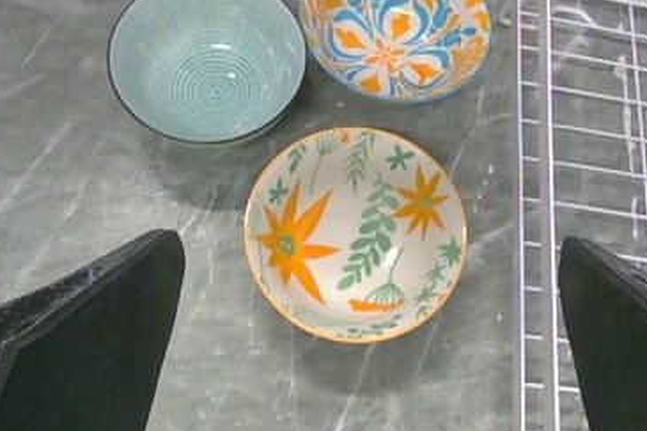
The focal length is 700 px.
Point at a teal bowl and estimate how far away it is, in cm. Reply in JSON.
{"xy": [204, 48], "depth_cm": 42.6}
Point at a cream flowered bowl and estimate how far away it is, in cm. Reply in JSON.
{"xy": [353, 213], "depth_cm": 42.2}
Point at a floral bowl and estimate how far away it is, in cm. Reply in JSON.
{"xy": [394, 15], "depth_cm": 48.1}
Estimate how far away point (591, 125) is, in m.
0.485
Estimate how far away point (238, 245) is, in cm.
41.6
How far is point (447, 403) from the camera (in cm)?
39.7
